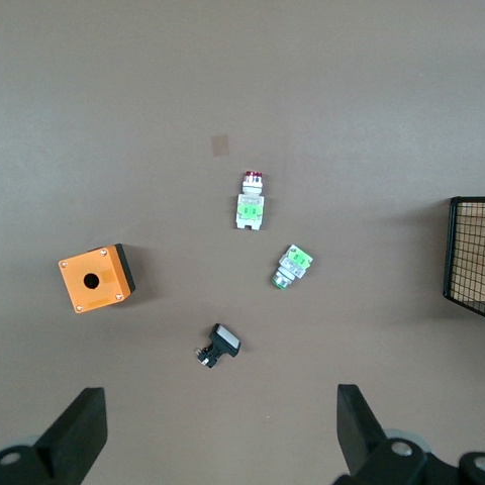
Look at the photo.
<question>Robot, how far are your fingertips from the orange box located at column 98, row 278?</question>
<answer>About 42.7 cm</answer>
